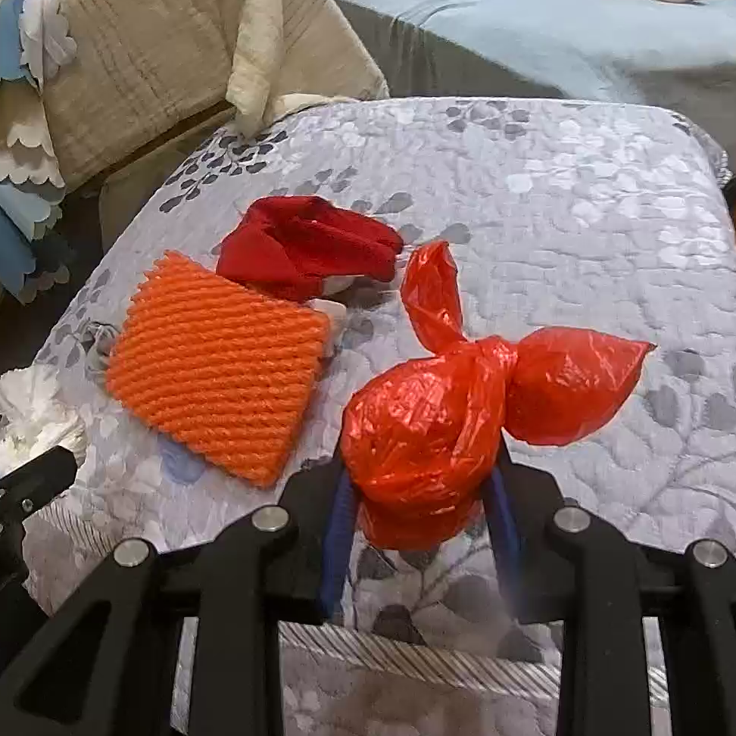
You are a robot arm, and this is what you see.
<question>Could you tell me how long the red cloth at (290,241) is in the real world?</question>
<answer>0.097 metres</answer>
<question>Depth estimate for the red cloth at (290,241), please.</question>
<answer>0.263 metres</answer>
